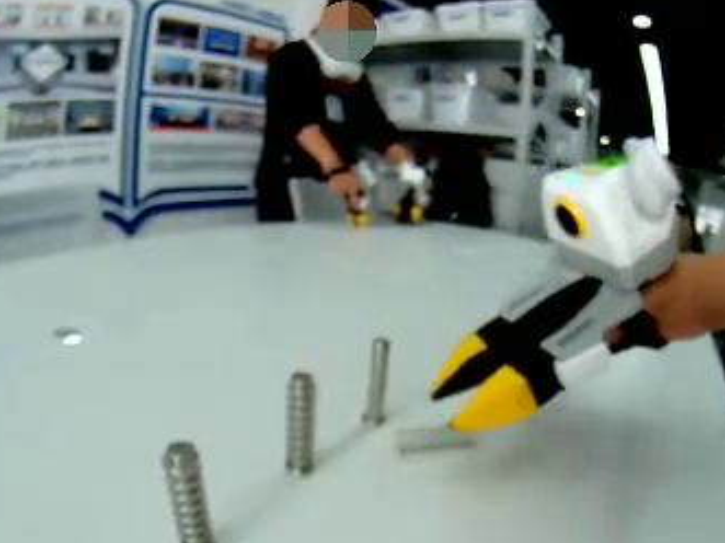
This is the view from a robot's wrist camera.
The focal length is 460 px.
From the surface at (259, 95) to the surface at (132, 38) it is 0.86 m.
Measured from the camera, the farther of the surface at (640, 443) and the surface at (546, 40) is the surface at (546, 40).
Comparing the surface at (220, 318) and the surface at (645, 195), the smaller distance from the camera belongs to the surface at (645, 195).
The depth of the surface at (132, 38) is 1.85 m.
Behind the surface at (206, 16), at a greater camera distance, sits the surface at (259, 95), by 0.41 m.
The actual distance between the surface at (220, 318) and the surface at (546, 40) is close to 2.68 m.
